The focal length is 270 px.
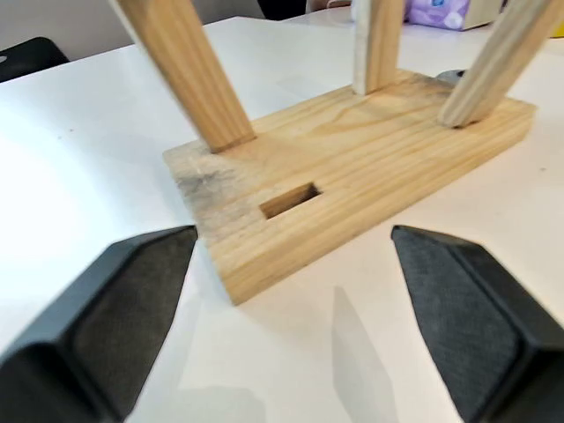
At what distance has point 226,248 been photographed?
12.5 centimetres

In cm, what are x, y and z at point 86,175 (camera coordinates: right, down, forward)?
(-17.3, -4.2, 23.4)

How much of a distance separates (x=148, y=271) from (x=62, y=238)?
157 mm

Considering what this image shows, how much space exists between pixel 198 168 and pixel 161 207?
0.135 feet

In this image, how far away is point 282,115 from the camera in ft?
0.722

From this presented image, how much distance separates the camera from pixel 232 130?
0.615 feet

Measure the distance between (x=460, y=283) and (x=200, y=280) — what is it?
118 mm

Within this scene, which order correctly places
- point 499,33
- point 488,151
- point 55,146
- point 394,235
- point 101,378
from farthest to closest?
point 55,146, point 488,151, point 499,33, point 394,235, point 101,378

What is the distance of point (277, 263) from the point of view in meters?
0.129

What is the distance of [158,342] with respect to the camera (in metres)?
0.074

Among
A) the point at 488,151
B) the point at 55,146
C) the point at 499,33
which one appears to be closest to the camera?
the point at 499,33

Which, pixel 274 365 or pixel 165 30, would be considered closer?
pixel 274 365

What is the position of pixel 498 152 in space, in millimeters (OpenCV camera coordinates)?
(147, -50, 185)

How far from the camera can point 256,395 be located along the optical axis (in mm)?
101

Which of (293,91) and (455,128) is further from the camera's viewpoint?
(293,91)

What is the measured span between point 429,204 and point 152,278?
0.503ft

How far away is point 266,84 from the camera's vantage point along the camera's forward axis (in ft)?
1.151

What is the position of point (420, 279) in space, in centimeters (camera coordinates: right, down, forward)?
(4.0, 1.6, 7.9)

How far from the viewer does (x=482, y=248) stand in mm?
66

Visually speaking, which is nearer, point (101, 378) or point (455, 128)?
point (101, 378)

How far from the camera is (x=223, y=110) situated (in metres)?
0.176

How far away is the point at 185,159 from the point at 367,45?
0.163 m

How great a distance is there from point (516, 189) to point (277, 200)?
0.144 metres
